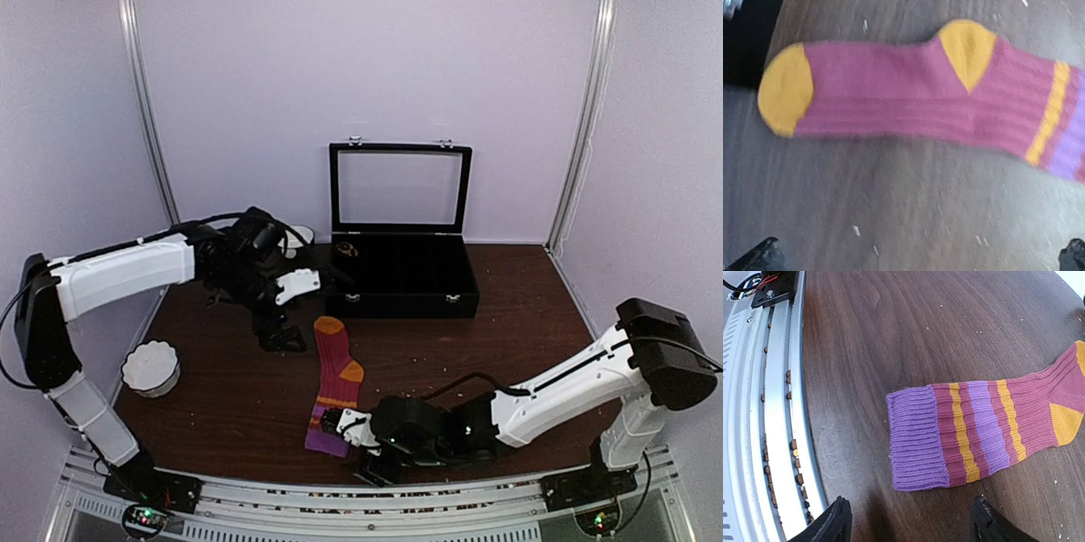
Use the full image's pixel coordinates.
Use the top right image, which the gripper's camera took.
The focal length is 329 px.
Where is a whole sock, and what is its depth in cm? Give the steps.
Position in the image: (961, 102)
Opposite edges: (960, 143), (982, 26)
Size in pixels = √((982 − 960)² + (143 − 26)²) = 119 px
Actual size ≈ 8.7 cm
Depth = focal length × actual size ÷ size in pixels = 329 × 8.7 ÷ 119 = 24.1 cm
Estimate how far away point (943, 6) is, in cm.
24.5
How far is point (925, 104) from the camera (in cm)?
23.6
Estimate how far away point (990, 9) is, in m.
0.241
